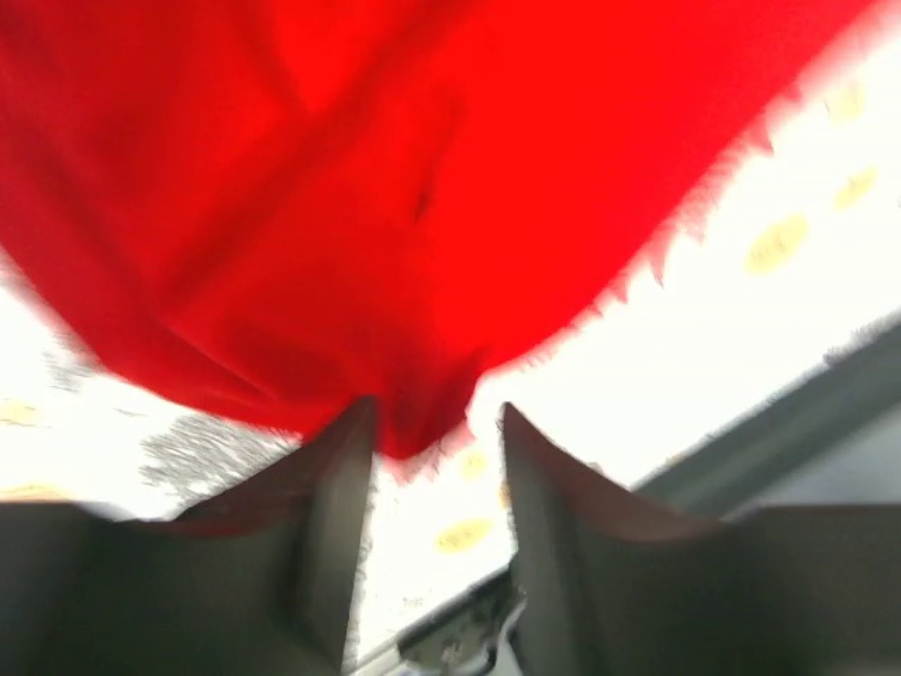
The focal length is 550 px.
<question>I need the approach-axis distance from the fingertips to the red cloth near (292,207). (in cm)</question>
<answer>Around 4.9 cm</answer>
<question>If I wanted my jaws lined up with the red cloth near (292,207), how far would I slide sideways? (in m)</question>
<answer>0.041 m to the left</answer>
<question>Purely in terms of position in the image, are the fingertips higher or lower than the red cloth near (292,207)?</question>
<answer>Lower</answer>
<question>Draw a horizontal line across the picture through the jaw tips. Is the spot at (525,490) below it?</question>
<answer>Yes</answer>
